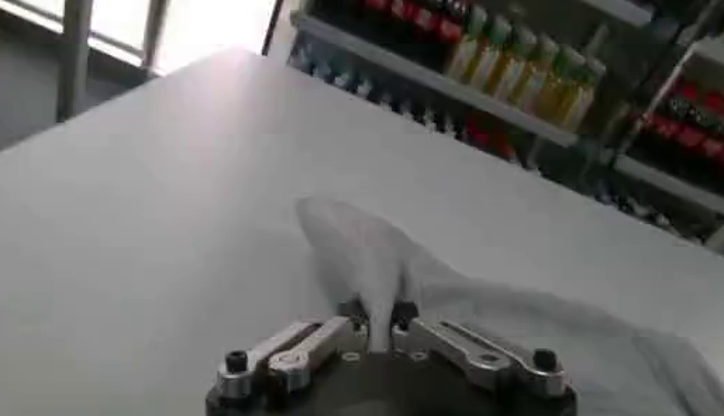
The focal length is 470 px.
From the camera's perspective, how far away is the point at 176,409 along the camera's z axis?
0.19 m

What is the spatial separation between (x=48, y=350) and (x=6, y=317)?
0.080 feet

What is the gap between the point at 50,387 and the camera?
0.17 meters

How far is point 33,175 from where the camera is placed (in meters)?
0.27

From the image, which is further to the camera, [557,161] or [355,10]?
[557,161]

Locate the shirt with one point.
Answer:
(488, 319)

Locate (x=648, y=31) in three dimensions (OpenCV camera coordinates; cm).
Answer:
(75.7, -46.5, 123.0)

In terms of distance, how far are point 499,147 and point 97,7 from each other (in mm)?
1807

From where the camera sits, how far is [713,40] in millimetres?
1239

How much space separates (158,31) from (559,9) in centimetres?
160.1

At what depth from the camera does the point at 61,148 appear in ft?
0.96

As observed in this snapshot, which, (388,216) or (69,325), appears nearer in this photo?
(69,325)

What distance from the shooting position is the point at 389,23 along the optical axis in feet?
4.23

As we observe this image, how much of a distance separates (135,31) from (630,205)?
2.06 meters

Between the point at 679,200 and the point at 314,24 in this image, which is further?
the point at 679,200

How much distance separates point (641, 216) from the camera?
1.44m

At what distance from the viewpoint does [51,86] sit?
179.6 centimetres

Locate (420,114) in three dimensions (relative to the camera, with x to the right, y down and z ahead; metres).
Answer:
(0.186, -0.298, 1.489)
